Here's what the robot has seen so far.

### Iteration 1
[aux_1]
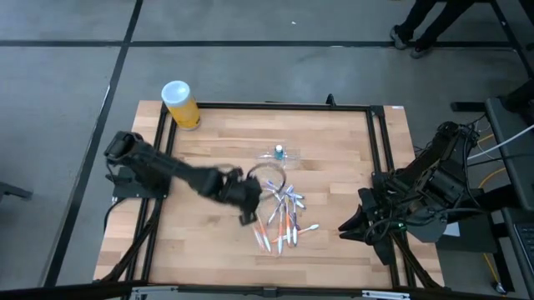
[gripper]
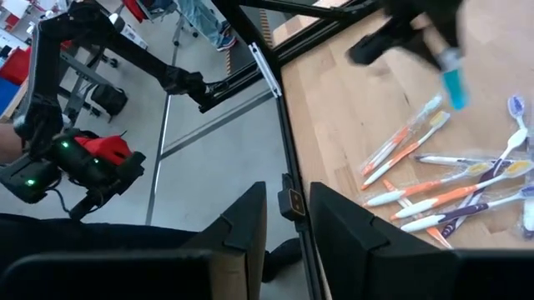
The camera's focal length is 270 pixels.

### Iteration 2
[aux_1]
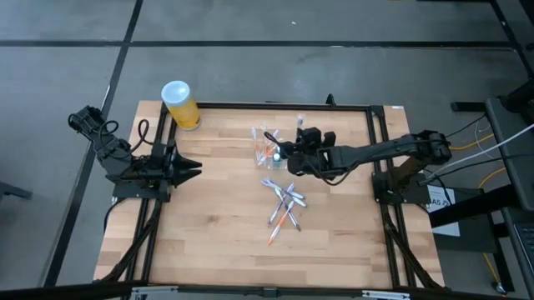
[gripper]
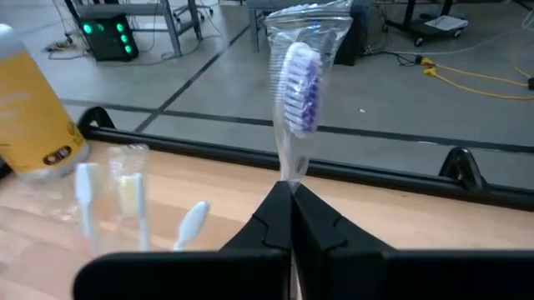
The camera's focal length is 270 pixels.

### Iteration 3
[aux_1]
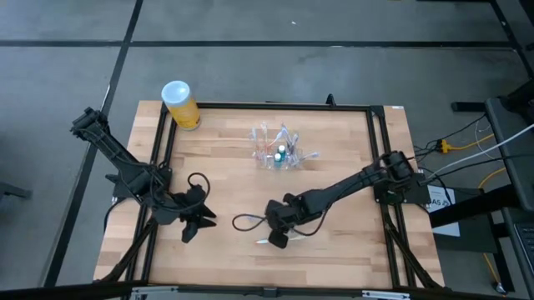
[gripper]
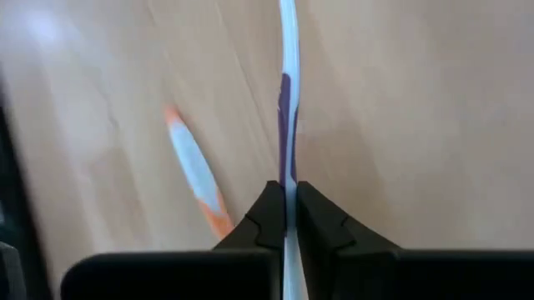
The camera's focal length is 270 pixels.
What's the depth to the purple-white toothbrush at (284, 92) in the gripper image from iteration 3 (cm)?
around 14.2 cm
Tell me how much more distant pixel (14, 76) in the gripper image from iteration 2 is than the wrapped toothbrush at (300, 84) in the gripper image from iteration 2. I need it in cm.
around 25.4 cm
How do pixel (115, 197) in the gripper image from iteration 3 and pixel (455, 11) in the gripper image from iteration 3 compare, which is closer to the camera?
pixel (455, 11) in the gripper image from iteration 3
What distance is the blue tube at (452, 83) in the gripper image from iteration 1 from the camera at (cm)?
around 35.2 cm
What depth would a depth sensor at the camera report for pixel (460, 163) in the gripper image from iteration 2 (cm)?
around 36.3 cm
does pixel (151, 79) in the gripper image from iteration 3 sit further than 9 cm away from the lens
yes
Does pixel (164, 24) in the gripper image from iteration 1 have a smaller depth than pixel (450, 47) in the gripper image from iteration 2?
no
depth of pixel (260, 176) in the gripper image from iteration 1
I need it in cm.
around 177.9 cm
